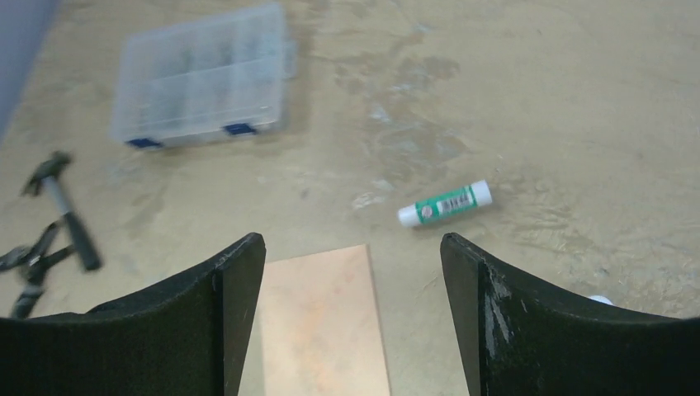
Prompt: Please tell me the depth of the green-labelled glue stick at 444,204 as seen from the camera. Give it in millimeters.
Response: 301

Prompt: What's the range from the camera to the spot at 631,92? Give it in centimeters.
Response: 30.3

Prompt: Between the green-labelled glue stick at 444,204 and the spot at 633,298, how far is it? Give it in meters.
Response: 0.157

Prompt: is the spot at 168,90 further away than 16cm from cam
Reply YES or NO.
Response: YES.

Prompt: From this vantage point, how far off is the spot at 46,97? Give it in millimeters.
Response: 494

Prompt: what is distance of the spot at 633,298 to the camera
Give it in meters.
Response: 0.268

